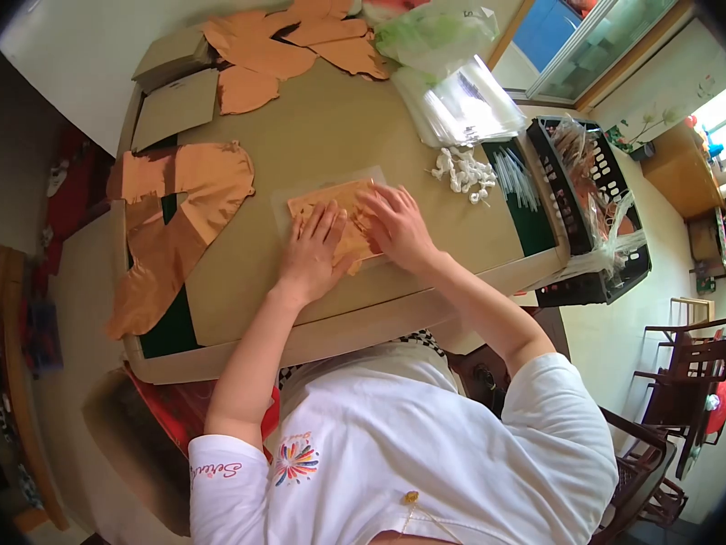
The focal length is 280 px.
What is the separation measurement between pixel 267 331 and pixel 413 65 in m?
0.571

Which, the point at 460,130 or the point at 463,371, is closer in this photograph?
the point at 460,130

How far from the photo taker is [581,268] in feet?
1.568

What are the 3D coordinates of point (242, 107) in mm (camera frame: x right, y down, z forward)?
(-239, -327, 445)

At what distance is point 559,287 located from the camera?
59.2 centimetres

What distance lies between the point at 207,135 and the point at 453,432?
0.610 metres

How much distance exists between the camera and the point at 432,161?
462 mm

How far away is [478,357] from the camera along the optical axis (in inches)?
31.70

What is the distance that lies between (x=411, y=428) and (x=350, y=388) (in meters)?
0.132

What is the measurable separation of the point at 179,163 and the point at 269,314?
1.161 feet

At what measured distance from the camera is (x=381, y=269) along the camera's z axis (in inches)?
17.04

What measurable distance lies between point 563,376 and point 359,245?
0.346 metres

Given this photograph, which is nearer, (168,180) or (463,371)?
(168,180)

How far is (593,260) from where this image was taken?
43.1 centimetres

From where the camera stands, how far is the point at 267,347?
1.106 feet

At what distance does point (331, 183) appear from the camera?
435 mm

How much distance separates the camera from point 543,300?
0.654 metres

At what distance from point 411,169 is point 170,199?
1.462 feet

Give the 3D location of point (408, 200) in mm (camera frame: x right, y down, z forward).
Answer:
(68, -107, 402)

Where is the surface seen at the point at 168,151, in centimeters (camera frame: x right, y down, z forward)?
(-39.3, -24.4, 42.4)
